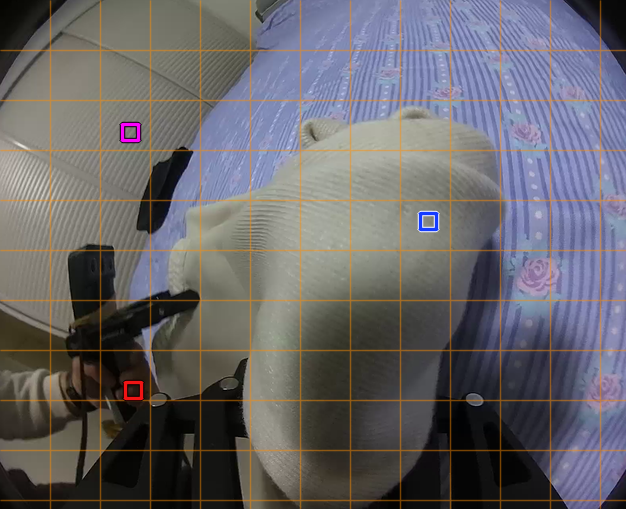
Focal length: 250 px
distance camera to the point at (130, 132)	113.4 cm
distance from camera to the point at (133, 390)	19.1 cm
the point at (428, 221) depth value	5.3 cm
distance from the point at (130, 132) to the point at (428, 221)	181.2 cm
